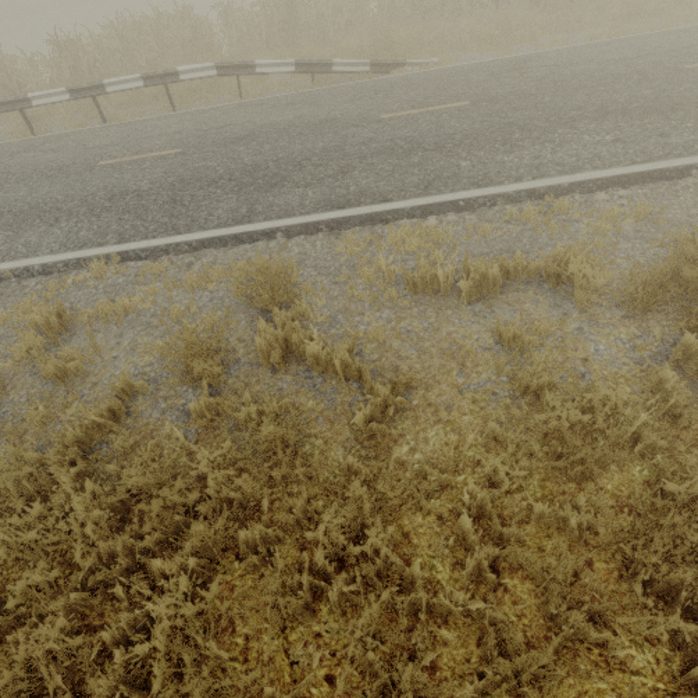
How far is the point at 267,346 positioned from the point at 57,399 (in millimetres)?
2344

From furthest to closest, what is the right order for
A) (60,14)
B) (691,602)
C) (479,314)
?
(60,14)
(479,314)
(691,602)

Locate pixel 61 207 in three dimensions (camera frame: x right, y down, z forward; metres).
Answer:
(-5.08, -2.46, 7.93)

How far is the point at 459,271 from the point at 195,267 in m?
3.59

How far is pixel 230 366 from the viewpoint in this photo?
4702 mm

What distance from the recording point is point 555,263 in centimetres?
486

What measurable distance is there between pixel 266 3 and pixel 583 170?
1501 centimetres

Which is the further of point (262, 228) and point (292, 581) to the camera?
point (262, 228)

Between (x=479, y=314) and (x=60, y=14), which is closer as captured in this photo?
(x=479, y=314)

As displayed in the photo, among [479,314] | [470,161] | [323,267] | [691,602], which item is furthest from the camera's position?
[470,161]

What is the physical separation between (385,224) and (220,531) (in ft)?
15.8

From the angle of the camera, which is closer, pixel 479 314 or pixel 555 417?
pixel 555 417

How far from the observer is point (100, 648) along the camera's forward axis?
272cm

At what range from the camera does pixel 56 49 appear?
15525 mm

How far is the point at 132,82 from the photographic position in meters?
12.1

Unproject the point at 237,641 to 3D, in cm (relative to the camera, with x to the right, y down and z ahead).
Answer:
(-77, 201, 288)

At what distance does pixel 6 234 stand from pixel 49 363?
4.25 m

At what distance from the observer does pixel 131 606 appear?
303 centimetres

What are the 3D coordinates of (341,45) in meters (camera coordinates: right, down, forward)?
(-0.26, -9.13, 14.26)

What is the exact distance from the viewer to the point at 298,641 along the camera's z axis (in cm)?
285

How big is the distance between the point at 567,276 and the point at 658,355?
129 cm

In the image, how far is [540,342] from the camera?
4437mm
